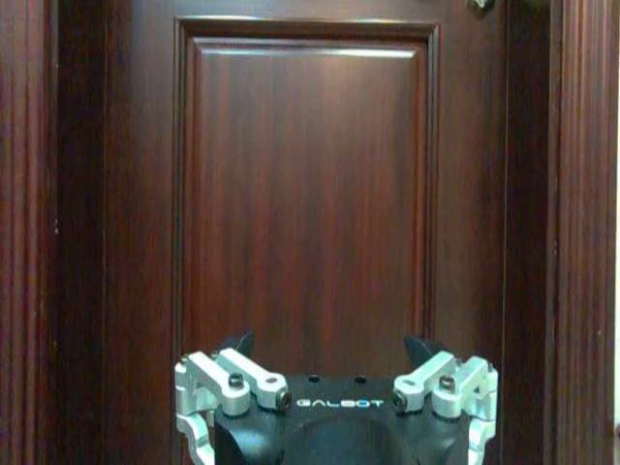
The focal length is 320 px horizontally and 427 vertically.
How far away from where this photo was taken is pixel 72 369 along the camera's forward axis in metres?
0.47

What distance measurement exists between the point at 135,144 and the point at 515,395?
0.69m

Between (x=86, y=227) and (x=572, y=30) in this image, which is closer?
(x=572, y=30)

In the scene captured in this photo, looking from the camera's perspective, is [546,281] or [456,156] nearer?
[546,281]

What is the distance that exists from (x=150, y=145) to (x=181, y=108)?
7.2cm

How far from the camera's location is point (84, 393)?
49.5cm

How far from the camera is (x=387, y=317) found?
0.54 meters

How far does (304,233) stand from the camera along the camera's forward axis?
1.786 ft

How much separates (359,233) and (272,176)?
0.17 m

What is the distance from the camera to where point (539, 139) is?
0.46 meters

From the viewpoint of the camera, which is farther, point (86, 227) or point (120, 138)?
point (120, 138)

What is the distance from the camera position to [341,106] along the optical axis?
1.790 ft

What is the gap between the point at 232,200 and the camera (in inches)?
21.39

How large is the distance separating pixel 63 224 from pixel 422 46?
24.01 inches

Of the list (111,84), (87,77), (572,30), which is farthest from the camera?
(111,84)

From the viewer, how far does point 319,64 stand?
546 mm

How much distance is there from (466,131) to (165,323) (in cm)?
57.6

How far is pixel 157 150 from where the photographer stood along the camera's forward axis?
0.54m

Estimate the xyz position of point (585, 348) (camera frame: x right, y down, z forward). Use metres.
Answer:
(0.359, 0.111, 0.414)

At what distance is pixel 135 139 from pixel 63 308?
0.744ft

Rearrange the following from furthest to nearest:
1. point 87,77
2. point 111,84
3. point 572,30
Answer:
point 111,84 → point 87,77 → point 572,30

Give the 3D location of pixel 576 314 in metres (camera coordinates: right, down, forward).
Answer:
(0.350, 0.078, 0.417)

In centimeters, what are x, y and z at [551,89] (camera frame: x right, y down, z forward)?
(33.2, -15.4, 43.8)
